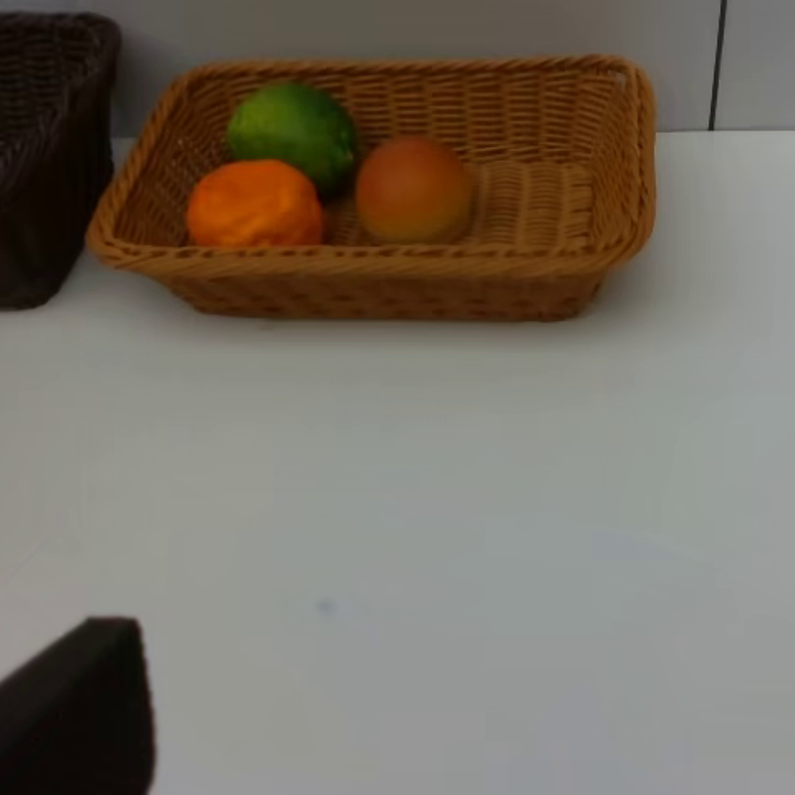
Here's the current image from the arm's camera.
Q: Which side would I find the orange-tan basket at pixel [371, 282] on relative to my fingers, left or right?
[A] right
[B] left
A: [B]
Q: How much does the wrist need to advance for the fingertips to be even with the orange-tan basket at pixel [371, 282]?
[A] 40.4 cm
[B] 68.0 cm
[C] 114.4 cm
A: [A]
